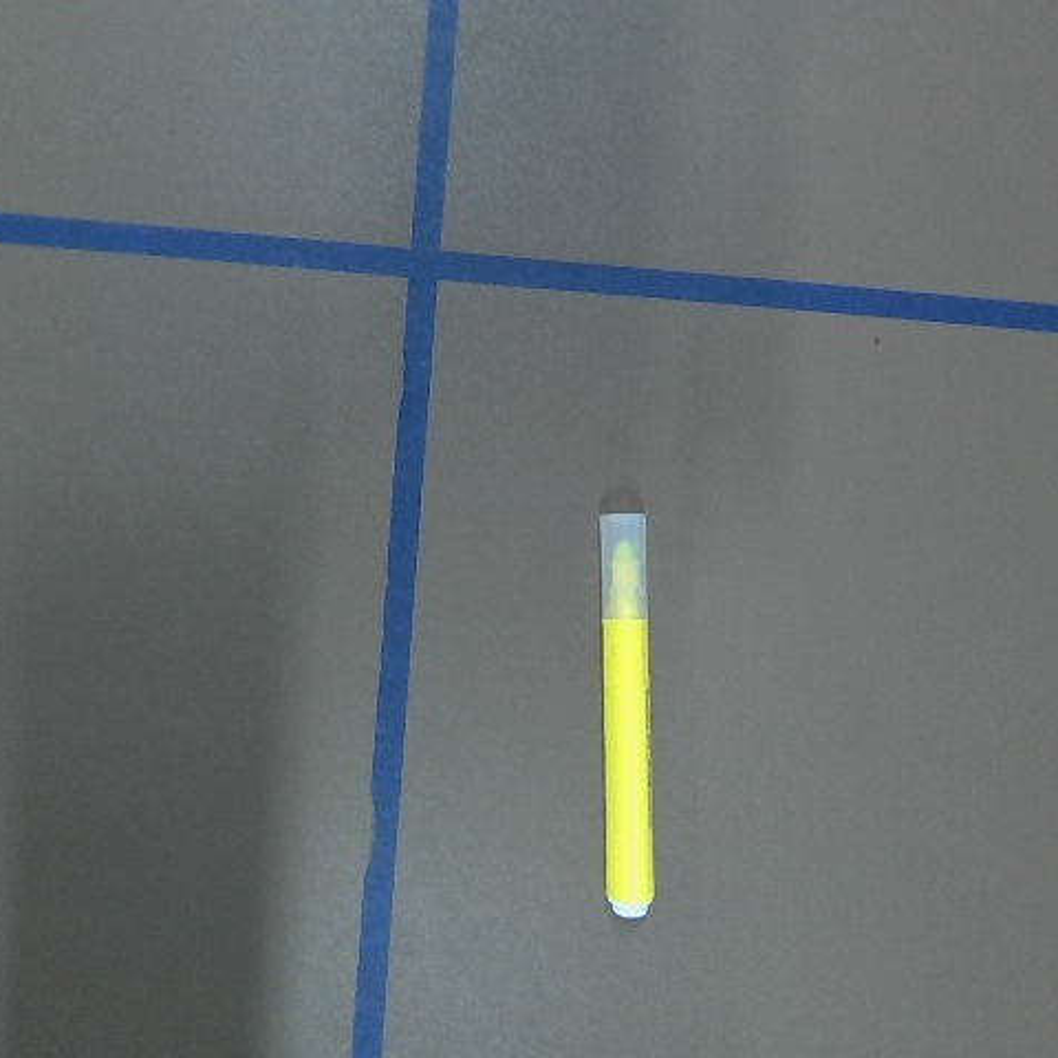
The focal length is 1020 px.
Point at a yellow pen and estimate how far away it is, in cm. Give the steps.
Position in the image: (624, 530)
Edges: (621, 514), (630, 917)
Size in the image = √((630 − 621)² + (917 − 514)²) = 403 px
Physical size ≈ 13.7 cm
Distance = focal length × physical size ÷ size in the image = 1020 × 13.7 ÷ 403 = 34.7 cm
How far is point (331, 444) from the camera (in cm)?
34.6
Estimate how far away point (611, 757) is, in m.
0.347
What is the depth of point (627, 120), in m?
0.356
